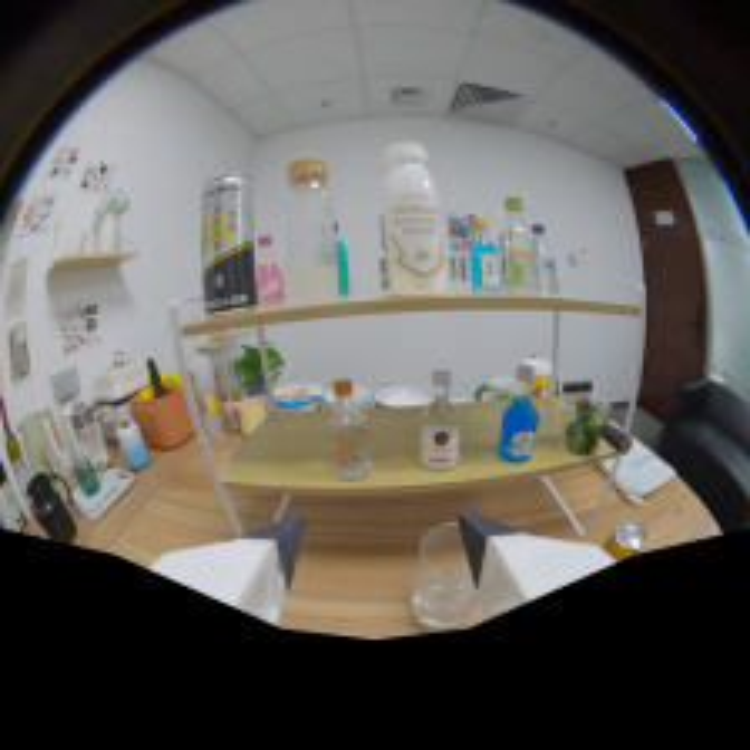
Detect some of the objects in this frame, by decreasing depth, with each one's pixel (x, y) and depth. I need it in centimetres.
green plant: [249, 366], 140.3 cm
white bottle: [209, 410], 72.3 cm
orange basket: [165, 423], 60.9 cm
pink bottle: [269, 279], 34.0 cm
two-tier wooden rack: [286, 453], 33.2 cm
blue bottle: [487, 276], 31.7 cm
clear bottle with grey cap: [440, 423], 26.4 cm
clear bottle with orange cap: [346, 426], 26.3 cm
blue bottle: [520, 423], 26.1 cm
glass bottle with tan lid: [313, 252], 22.9 cm
black and yellow can: [229, 276], 22.8 cm
clear bottle with green cap: [520, 259], 21.9 cm
white bottle: [413, 209], 20.8 cm
clear drinking glass: [443, 594], 19.0 cm

